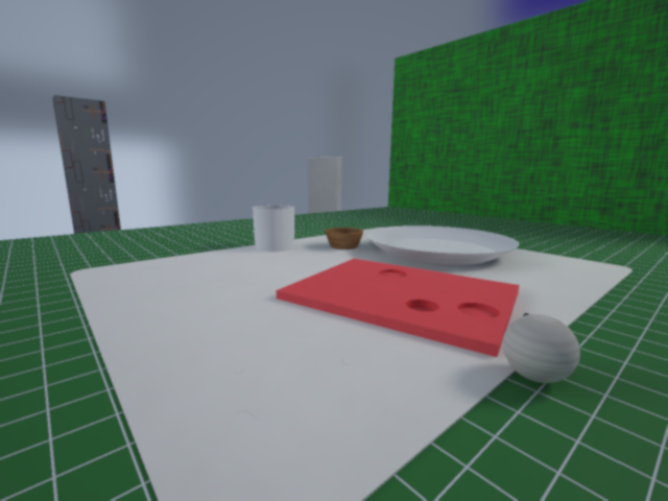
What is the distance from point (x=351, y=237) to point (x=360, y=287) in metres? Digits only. 0.204
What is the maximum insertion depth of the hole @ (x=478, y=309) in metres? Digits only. 0.005
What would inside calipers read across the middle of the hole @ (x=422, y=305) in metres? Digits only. 0.029
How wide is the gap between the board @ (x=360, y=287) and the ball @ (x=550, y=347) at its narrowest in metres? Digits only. 0.009
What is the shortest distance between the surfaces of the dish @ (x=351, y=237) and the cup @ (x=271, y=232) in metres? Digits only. 0.050
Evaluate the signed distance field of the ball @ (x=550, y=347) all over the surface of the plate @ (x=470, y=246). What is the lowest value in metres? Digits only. 0.210
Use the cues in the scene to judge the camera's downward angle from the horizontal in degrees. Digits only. 13
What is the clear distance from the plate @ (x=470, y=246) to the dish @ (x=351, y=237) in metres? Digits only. 0.006
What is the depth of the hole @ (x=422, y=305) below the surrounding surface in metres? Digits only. 0.008
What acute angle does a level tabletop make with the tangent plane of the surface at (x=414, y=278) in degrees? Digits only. 0
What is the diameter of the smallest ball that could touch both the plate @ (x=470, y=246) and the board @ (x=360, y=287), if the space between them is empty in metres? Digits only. 0.033
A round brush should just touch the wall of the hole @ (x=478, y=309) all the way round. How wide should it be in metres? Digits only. 0.034
